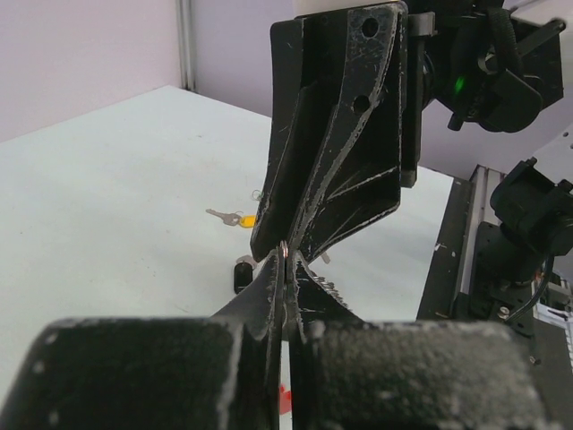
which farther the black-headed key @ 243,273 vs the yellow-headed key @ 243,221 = the yellow-headed key
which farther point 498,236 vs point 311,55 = point 498,236
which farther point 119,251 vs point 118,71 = point 118,71
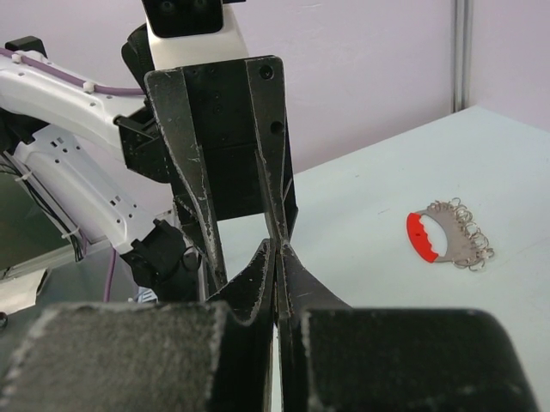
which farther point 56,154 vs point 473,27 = point 473,27
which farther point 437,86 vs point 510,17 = point 437,86
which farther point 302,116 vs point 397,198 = point 302,116
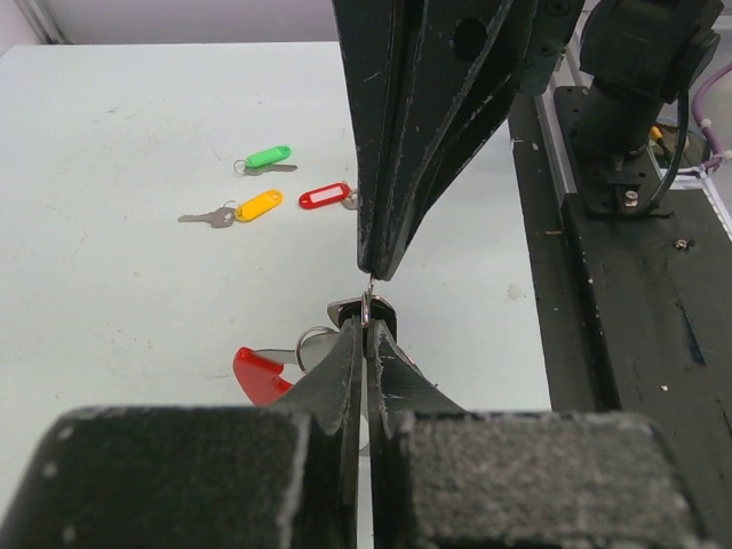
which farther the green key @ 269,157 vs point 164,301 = the green key @ 269,157
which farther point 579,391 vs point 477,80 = point 579,391
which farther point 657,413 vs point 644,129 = point 644,129
